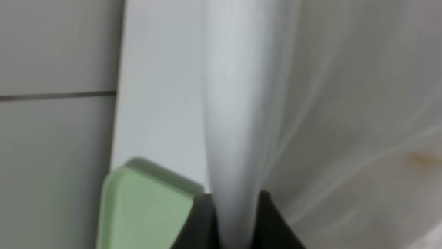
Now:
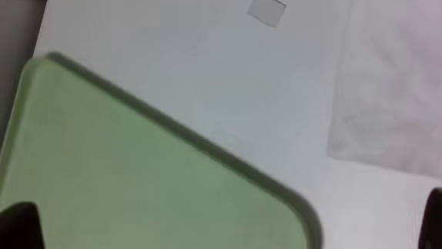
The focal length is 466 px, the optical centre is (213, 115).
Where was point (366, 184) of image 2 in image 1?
out of view
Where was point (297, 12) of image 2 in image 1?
out of view
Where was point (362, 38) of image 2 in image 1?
out of view
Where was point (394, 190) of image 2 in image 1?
out of view
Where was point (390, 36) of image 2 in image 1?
out of view
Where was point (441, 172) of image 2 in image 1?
out of view
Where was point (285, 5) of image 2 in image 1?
out of view
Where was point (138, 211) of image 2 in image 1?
out of view
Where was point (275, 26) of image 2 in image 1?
out of view
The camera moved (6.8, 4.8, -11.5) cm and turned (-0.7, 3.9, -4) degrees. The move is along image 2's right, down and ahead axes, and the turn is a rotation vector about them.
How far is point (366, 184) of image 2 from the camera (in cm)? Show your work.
In image 1: out of view, so can't triangulate
Depth by eye ≈ 32.2 cm
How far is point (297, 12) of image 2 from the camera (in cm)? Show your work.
In image 1: out of view, so can't triangulate
Depth by eye ≈ 35.5 cm
